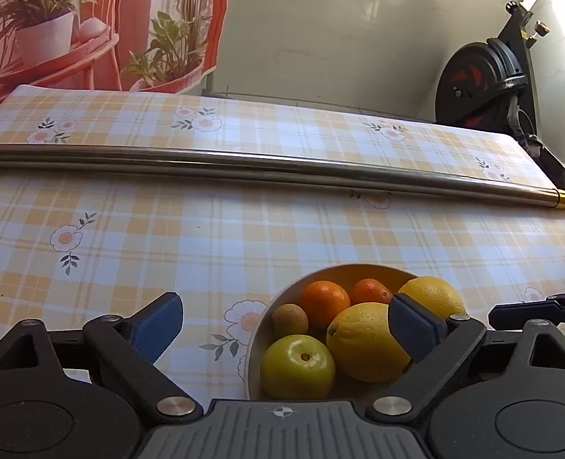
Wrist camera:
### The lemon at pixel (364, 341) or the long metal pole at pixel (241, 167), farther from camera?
long metal pole

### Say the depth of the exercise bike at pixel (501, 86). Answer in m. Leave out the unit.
1.014

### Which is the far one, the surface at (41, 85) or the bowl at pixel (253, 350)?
surface at (41, 85)

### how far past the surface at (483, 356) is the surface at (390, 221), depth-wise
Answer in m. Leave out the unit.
0.296

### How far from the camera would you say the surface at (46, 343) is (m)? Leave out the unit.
0.077

